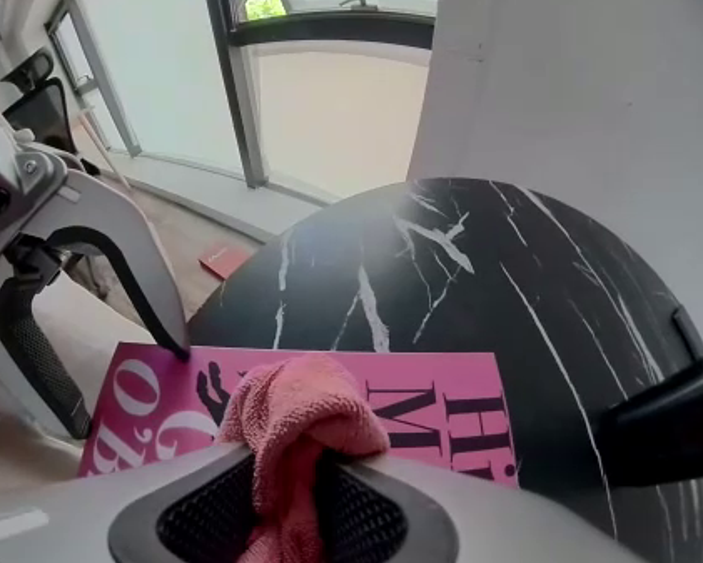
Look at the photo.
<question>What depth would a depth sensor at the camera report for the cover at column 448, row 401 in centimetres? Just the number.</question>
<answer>12.7</answer>
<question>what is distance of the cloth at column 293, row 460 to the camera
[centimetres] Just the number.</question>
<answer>8.0</answer>
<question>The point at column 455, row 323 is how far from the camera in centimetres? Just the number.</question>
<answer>19.5</answer>
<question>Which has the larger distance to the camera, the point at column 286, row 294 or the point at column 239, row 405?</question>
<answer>point at column 286, row 294</answer>
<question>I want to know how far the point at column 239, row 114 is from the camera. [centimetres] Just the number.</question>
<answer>108.4</answer>
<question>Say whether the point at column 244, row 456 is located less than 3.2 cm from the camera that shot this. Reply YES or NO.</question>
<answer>NO</answer>
